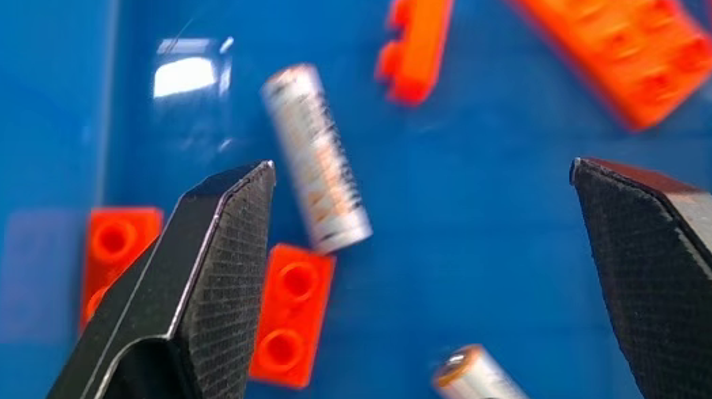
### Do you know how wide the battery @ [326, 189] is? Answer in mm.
13

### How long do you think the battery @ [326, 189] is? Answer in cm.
4.5

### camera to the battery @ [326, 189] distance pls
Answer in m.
0.127

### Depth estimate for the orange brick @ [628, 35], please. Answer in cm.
14.0

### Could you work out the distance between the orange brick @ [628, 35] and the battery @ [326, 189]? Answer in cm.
8.9

